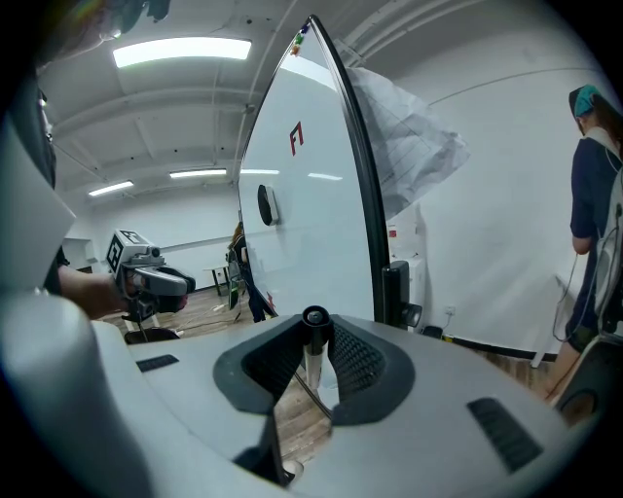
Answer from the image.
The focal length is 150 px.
Measured from the camera, the farther of the spot at (265,138) and the spot at (292,200) is the spot at (265,138).
Relative to the camera, the spot at (429,258) sits at a depth of 1.064 m.
From where the picture was taken, the spot at (260,161) is about 0.490 m away.
Behind the spot at (424,179), at a greater camera distance, sits the spot at (195,154), by 2.426 m.
As the crow flies, the spot at (195,154) to the spot at (292,200) is 4.111 m.
The camera's distance to the spot at (225,157) comes out to 3.062 m.
